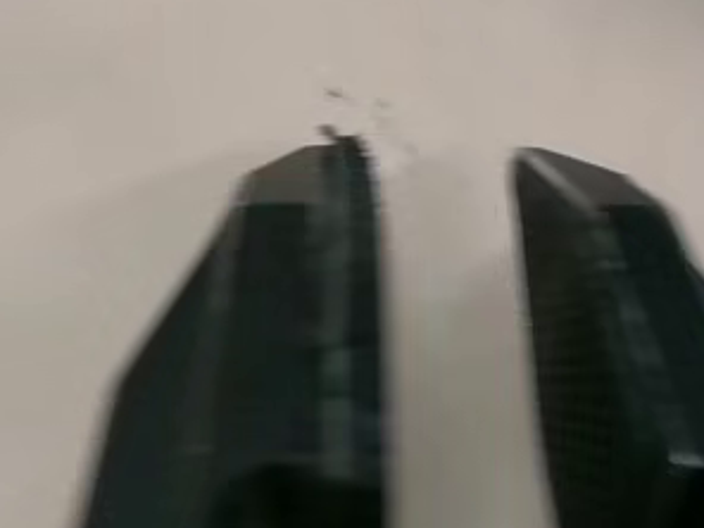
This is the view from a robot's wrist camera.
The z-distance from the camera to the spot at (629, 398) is sixty-two millimetres.
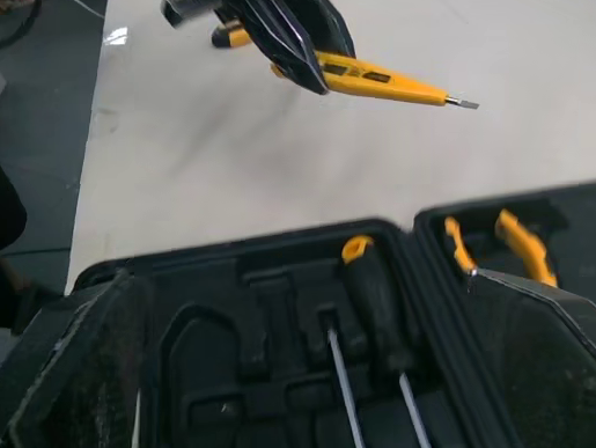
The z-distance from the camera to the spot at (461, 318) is two hundred twenty millimetres.
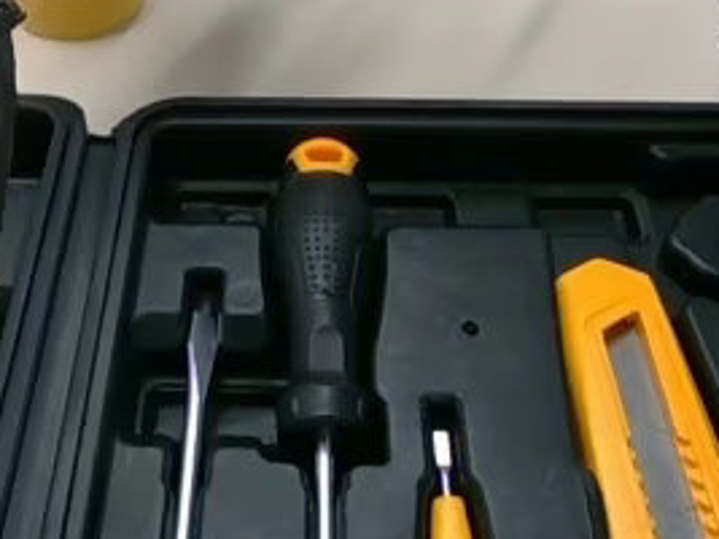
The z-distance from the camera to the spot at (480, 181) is two hundred ninety-two millimetres.
